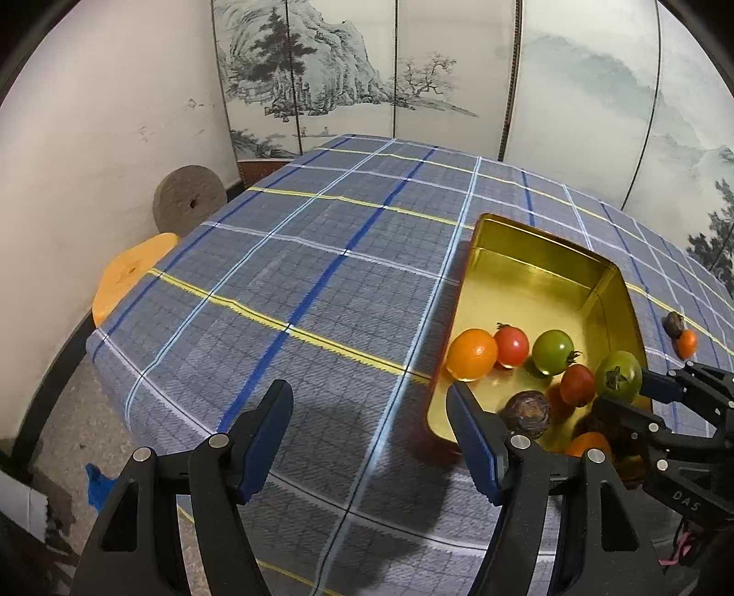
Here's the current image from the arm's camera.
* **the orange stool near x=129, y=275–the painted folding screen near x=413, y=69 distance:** 115.1 centimeters
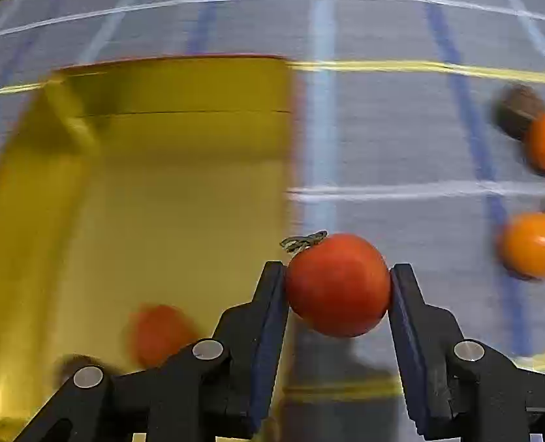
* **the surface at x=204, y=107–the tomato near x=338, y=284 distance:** 18.6 centimeters
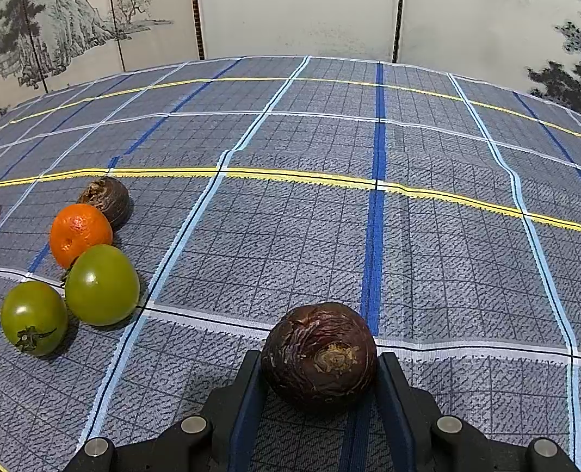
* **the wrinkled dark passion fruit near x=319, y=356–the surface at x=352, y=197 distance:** 11.8 centimeters
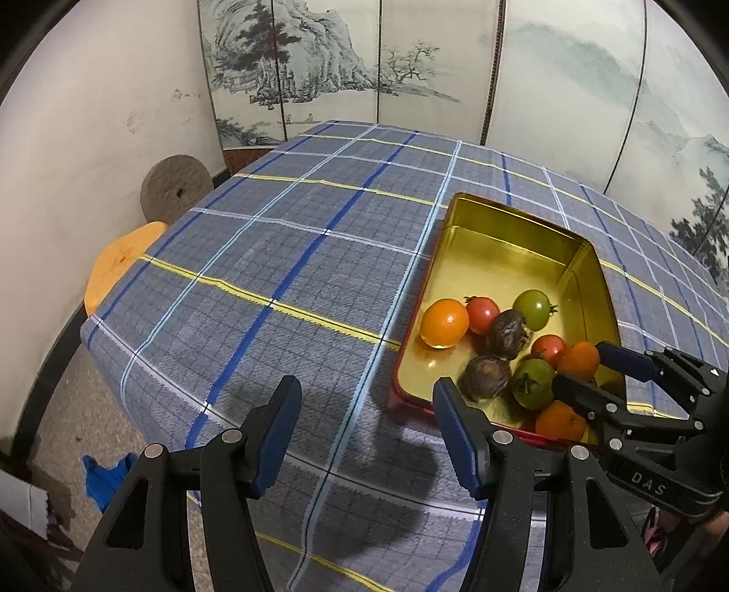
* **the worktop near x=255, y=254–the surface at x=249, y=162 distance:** 150.5 centimeters
